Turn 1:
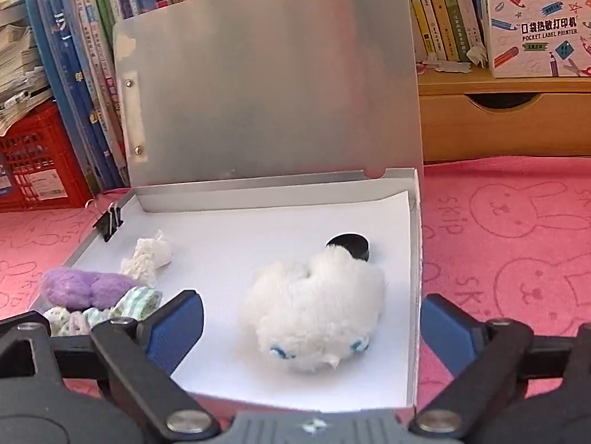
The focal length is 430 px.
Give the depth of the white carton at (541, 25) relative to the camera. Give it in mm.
330 mm
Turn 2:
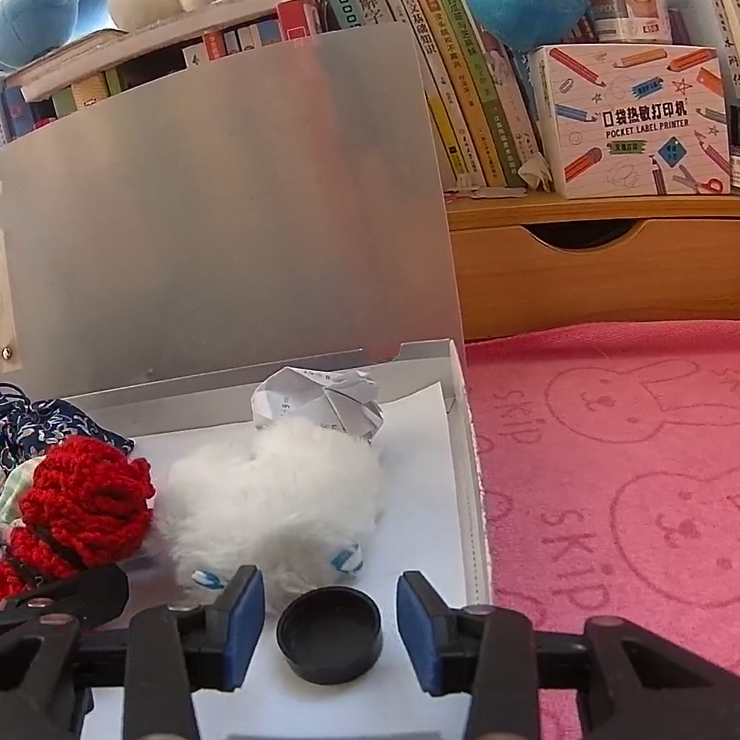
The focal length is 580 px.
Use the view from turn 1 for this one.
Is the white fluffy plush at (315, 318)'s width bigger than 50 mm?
Yes
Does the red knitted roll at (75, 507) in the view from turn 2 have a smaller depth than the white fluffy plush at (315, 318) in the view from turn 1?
Yes
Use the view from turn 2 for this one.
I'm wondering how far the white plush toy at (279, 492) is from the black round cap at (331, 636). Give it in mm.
50 mm
